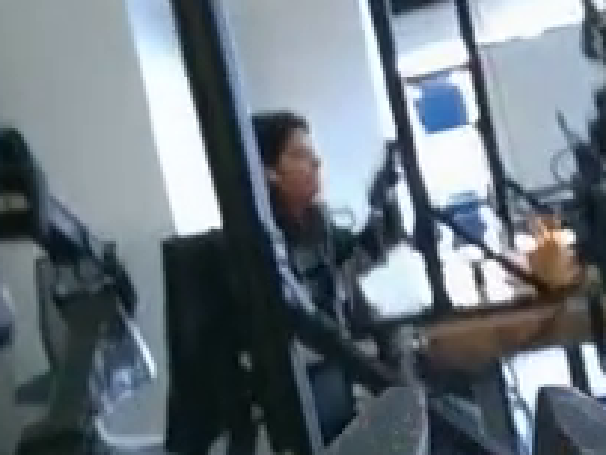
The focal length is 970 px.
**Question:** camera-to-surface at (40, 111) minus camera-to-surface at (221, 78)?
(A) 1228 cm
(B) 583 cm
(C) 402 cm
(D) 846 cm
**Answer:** (C) 402 cm

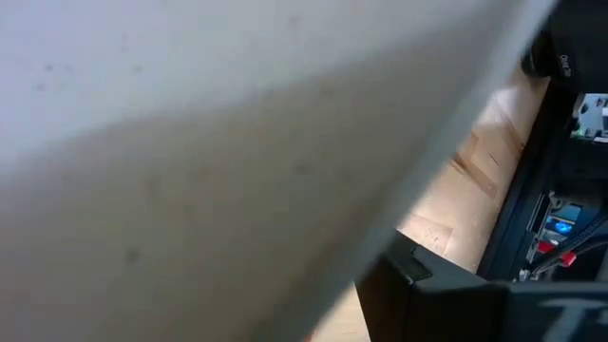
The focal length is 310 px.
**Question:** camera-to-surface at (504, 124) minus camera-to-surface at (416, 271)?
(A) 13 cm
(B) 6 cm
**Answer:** (A) 13 cm

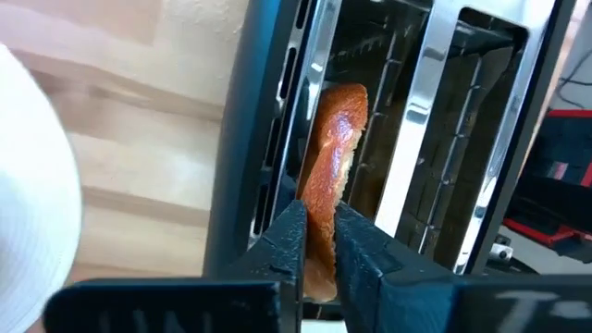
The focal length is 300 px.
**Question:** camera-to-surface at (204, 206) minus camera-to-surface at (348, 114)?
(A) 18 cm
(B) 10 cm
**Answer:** (A) 18 cm

